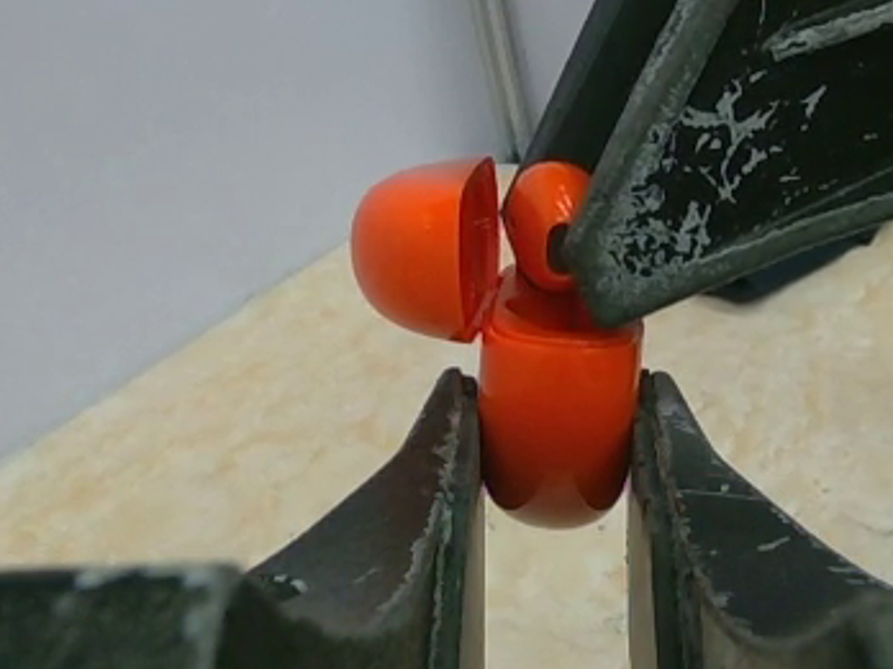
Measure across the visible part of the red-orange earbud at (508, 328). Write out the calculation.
Real span ≈ 4.7 cm
Endpoints: (448, 164), (579, 520)
Span in the image = √((579 − 448)² + (520 − 164)²) = 379 px
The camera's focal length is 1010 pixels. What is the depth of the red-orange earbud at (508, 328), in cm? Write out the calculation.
Distance = focal length × real span ÷ span in the image = 1010 × 4.7 ÷ 379 = 12.5 cm
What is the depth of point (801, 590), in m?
0.073
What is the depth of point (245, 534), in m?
0.532
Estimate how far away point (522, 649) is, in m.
0.427
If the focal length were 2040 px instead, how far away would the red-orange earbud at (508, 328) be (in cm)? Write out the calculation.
Distance = focal length × real span ÷ span in the image = 2040 × 4.7 ÷ 379 = 25.3 cm
